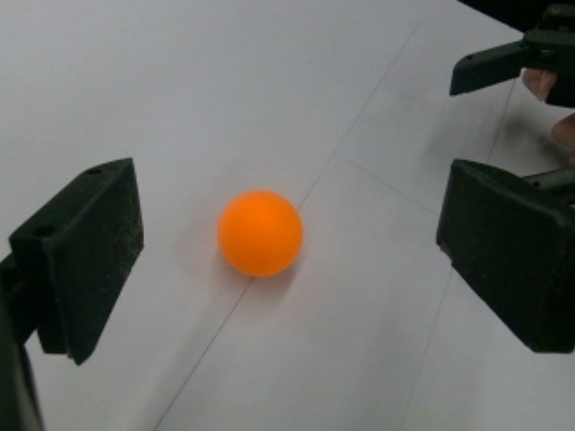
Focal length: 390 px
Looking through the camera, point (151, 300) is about 0.18 metres away.
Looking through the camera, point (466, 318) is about 0.21 metres away.
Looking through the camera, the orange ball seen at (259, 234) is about 0.17 metres away.
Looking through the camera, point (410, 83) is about 0.30 metres away.
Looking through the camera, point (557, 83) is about 0.24 metres away.
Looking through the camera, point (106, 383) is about 0.15 metres away.
